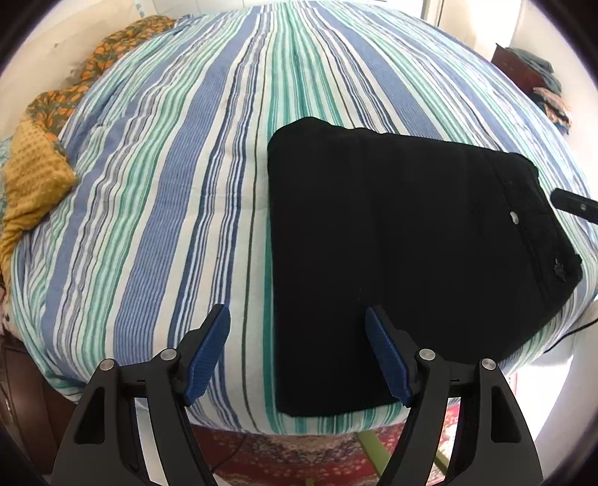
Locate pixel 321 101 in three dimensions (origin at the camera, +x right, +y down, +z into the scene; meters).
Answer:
(0.036, -0.195, 0.265)

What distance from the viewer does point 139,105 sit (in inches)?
12.01

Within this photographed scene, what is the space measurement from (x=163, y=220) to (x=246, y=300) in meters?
0.124

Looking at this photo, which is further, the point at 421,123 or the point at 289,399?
the point at 421,123

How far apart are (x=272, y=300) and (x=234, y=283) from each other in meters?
0.031

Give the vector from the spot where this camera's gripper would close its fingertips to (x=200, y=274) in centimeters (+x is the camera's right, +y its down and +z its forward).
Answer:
(-7.3, -1.4, 4.0)

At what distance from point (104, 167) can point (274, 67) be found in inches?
12.83

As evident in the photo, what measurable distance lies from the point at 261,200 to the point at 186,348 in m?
0.152

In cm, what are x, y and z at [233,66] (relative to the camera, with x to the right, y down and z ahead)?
(-11.6, -34.1, 32.6)

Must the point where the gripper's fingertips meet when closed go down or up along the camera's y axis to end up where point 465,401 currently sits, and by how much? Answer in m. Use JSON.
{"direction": "down", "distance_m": 0.023}

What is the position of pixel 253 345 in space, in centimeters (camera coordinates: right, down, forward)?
(-2.6, 6.3, 13.8)

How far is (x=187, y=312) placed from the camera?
15.1cm

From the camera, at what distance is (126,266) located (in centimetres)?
17.7

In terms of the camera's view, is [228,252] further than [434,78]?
No

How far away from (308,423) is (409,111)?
366mm

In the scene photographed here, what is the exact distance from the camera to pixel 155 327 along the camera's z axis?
143mm

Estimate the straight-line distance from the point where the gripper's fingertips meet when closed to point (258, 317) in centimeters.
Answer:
3.3

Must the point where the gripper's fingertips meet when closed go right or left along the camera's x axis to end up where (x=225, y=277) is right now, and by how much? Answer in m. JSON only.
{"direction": "left", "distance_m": 0.052}

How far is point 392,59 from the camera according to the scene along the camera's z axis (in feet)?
1.031

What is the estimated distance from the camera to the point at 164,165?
9.20 inches

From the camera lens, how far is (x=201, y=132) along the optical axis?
252mm

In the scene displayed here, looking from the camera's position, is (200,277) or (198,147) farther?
(198,147)

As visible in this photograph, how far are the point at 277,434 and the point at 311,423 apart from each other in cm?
3.6

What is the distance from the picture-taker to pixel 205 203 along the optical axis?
206 millimetres

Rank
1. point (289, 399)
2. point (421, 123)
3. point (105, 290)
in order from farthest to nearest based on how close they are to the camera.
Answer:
point (421, 123) → point (105, 290) → point (289, 399)

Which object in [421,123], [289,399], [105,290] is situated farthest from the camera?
[421,123]

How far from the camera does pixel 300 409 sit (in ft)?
0.373
